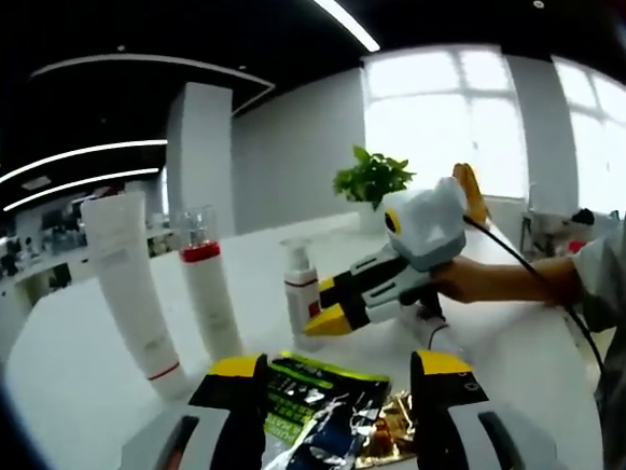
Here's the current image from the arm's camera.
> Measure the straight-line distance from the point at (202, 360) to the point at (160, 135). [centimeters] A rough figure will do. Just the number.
500
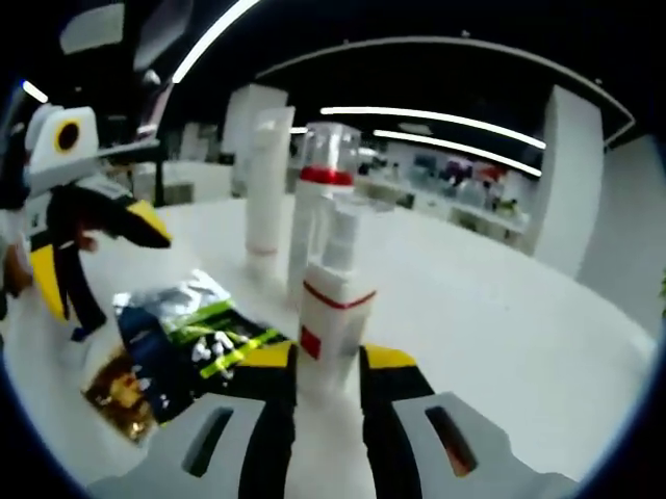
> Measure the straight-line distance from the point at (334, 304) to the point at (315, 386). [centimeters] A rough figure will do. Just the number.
6
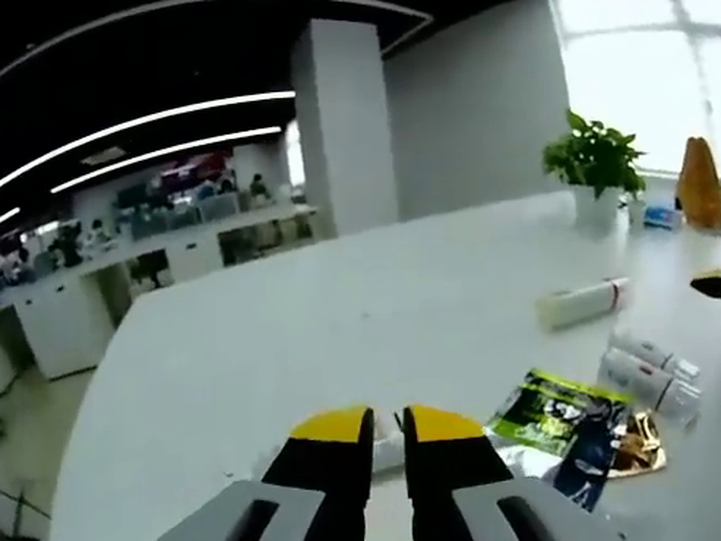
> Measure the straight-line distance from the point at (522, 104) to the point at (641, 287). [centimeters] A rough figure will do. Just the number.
255
